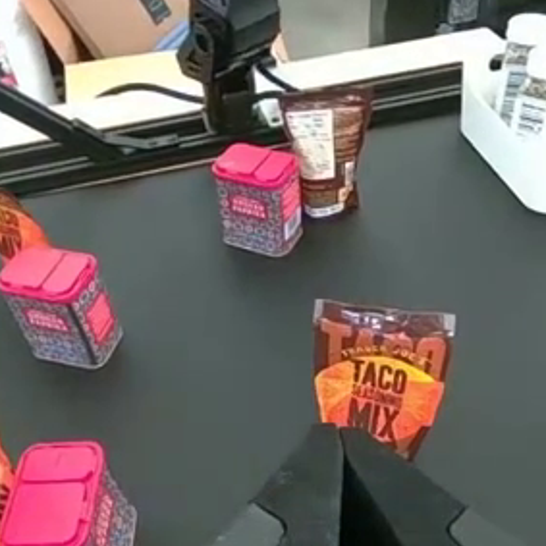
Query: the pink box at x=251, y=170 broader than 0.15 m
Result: No.
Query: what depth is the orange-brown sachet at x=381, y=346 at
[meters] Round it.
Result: About 0.36 m.
